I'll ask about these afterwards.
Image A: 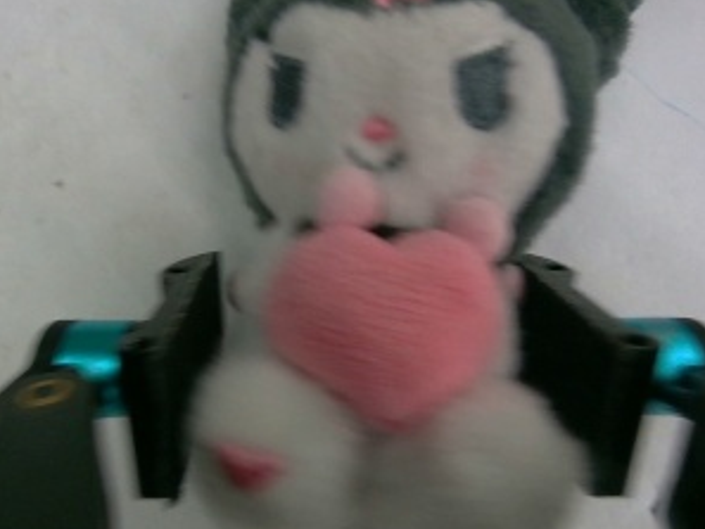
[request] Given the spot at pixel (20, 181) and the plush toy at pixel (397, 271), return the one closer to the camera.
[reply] Of the spot at pixel (20, 181) and the plush toy at pixel (397, 271), the camera is closer to the plush toy at pixel (397, 271).
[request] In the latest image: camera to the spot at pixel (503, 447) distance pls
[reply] In camera coordinates, the spot at pixel (503, 447) has a depth of 6 cm.
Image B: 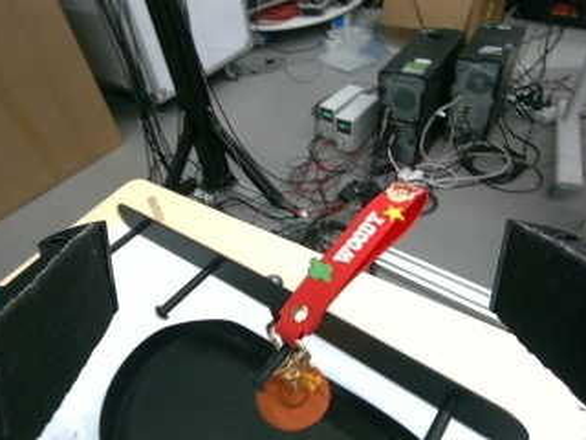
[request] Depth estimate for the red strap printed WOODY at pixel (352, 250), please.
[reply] The red strap printed WOODY at pixel (352, 250) lies at roughly 19 cm from the camera.
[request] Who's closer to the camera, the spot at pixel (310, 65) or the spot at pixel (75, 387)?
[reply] Comparing how far the spot at pixel (310, 65) and the spot at pixel (75, 387) are from the camera, the nearer is the spot at pixel (75, 387).
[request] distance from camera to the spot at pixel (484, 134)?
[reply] The distance from the camera to the spot at pixel (484, 134) comes out to 153 cm.
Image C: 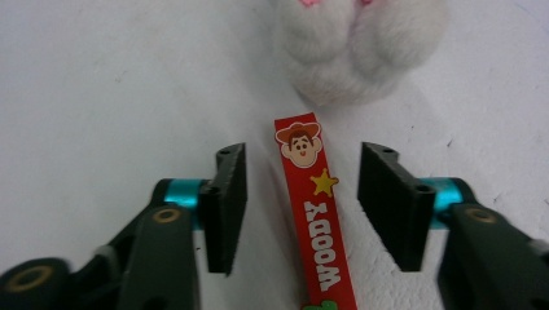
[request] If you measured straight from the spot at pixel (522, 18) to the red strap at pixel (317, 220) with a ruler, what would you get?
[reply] A straight line from the spot at pixel (522, 18) to the red strap at pixel (317, 220) would be 14 cm long.
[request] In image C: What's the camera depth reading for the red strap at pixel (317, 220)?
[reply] The distance between the lens and the red strap at pixel (317, 220) is 10 cm.
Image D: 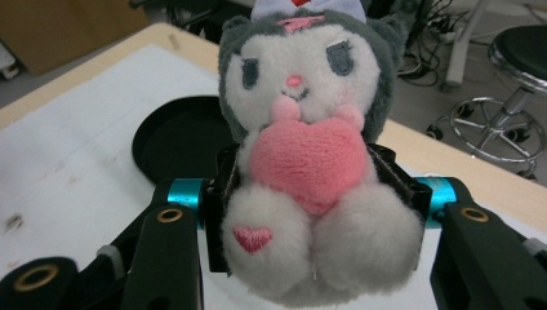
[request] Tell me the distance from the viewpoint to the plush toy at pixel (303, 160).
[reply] The camera depth at the plush toy at pixel (303, 160) is 7 cm.
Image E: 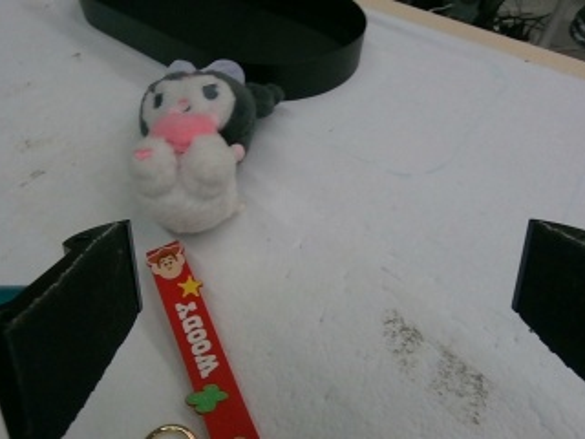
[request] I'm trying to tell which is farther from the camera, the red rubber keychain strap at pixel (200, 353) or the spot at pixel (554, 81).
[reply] Depth comparison of the red rubber keychain strap at pixel (200, 353) and the spot at pixel (554, 81): the farther is the spot at pixel (554, 81).
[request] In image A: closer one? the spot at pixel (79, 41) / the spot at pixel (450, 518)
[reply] Comparing how far the spot at pixel (79, 41) and the spot at pixel (450, 518) are from the camera, the nearer is the spot at pixel (450, 518).
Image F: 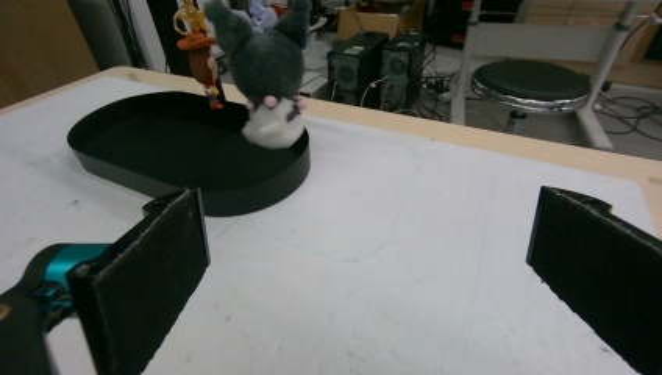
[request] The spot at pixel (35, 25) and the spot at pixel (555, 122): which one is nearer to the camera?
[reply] In the depth comparison of the spot at pixel (35, 25) and the spot at pixel (555, 122), the closer one is the spot at pixel (35, 25).
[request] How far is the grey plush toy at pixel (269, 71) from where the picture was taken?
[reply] Seen from the camera, the grey plush toy at pixel (269, 71) lies at a depth of 29 cm.
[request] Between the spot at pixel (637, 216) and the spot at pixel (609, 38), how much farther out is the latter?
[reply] The spot at pixel (609, 38) is farther from the camera than the spot at pixel (637, 216) by 117 cm.
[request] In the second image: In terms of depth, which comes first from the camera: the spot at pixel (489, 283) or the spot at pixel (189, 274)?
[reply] Looking at the spot at pixel (489, 283) and the spot at pixel (189, 274), the camera sits closer to the spot at pixel (189, 274).
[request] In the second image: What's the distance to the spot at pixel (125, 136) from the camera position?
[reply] The distance from the camera to the spot at pixel (125, 136) comes out to 193 cm.
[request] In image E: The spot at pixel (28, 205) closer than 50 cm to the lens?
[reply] Yes
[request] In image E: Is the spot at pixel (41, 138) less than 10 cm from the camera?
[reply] No
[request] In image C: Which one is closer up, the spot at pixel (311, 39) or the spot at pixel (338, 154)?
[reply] Of the spot at pixel (311, 39) and the spot at pixel (338, 154), nearest the camera position is the spot at pixel (311, 39).
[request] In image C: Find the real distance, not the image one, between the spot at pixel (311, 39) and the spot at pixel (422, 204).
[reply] From the spot at pixel (311, 39) to the spot at pixel (422, 204) it is 5 cm.
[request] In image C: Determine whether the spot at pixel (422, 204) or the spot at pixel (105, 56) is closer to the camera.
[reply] Depth-wise, of the spot at pixel (422, 204) and the spot at pixel (105, 56), the nearer is the spot at pixel (422, 204).
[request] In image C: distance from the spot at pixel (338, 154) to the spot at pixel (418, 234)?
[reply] The estimated distance from the spot at pixel (418, 234) to the spot at pixel (338, 154) is 5 cm.
